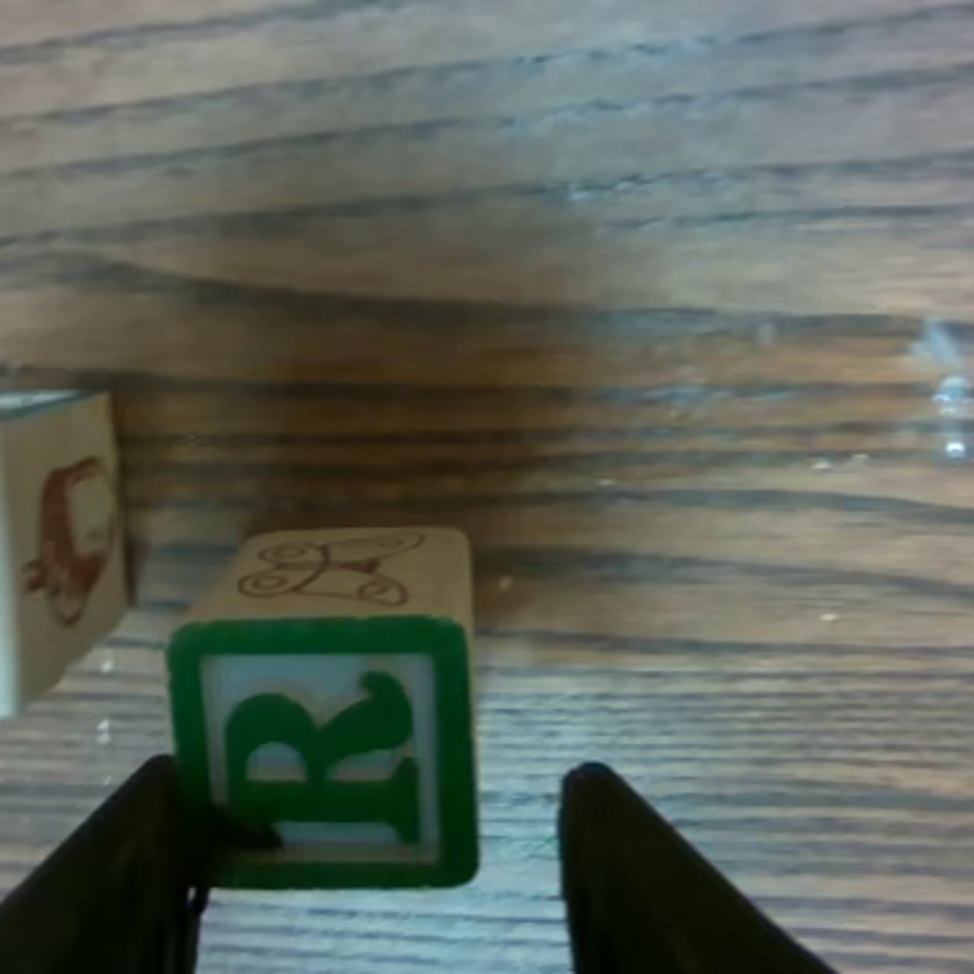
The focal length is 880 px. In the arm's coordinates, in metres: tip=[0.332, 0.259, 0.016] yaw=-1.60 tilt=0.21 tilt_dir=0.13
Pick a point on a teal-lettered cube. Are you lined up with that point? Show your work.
Teal-lettered cube: at (323, 647)
Going straight down, the gripper lands at: (401, 805)
Offset right in the image ≈ -0.006 m
Offset up in the image ≈ 0.024 m
Image right, in the arm's axes = (cos(yaw), sin(yaw)) = (cos(-1.60), sin(-1.60)) = (-0.029, -1.000)
Image up, in the arm's axes = (-sin(yaw), cos(yaw)) = (1.000, -0.029)
Move = offset right × image right + offset up × image up = -0.006 × (-0.029, -1.000) + 0.024 × (1.000, -0.029) = (0.024, 0.005) m
Target = tip + move = (0.332, 0.259) + (0.024, 0.005) = (0.356, 0.264) m
Distance to move = √(0.024² + 0.005²) = 0.025 m
Lined up (within 0.02 m)? 0.025 ≥ 0.02, so no
